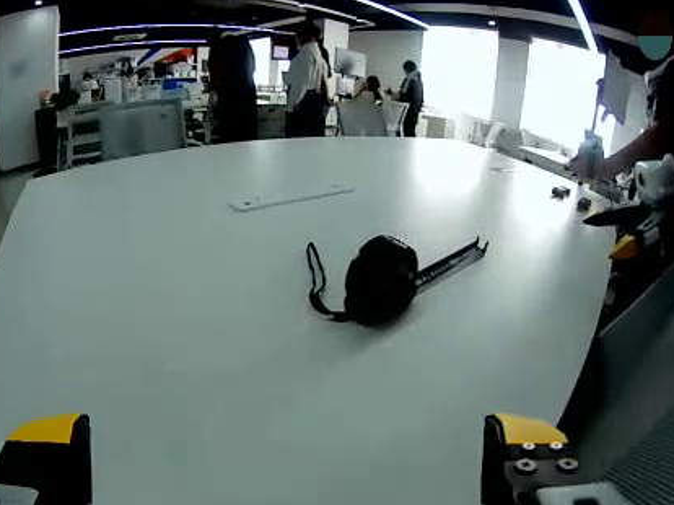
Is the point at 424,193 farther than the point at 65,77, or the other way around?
the point at 65,77

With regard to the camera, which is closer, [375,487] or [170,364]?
[375,487]

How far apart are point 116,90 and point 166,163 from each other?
3.585 m

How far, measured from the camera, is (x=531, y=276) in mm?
492

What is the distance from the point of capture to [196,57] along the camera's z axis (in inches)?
188.74

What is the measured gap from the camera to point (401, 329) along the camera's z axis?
1.171 ft

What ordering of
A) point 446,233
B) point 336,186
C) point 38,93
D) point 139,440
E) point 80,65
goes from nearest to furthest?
point 139,440
point 446,233
point 336,186
point 38,93
point 80,65

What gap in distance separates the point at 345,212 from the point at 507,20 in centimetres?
584.1

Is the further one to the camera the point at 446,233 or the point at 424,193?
the point at 424,193

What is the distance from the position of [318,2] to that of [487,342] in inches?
245.61

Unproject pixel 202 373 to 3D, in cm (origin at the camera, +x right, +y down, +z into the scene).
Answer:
(-11.7, 10.8, 27.2)

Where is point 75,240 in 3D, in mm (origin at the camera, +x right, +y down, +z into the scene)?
(-428, -23, 442)

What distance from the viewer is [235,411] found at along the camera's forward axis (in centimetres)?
24.5

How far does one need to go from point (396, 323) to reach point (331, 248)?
0.174 m

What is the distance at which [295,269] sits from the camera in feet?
1.446

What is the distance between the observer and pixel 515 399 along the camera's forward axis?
0.276 m

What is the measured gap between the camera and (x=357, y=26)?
587.7cm

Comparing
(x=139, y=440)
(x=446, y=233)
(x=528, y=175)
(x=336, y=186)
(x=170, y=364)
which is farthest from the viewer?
(x=528, y=175)

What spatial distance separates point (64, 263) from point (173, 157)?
615 millimetres

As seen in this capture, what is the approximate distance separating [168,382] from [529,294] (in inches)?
18.68

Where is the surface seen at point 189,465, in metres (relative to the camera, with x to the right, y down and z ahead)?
(-0.102, 0.154, 0.194)

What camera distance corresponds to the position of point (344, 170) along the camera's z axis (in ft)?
2.917

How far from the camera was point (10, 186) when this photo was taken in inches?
90.56
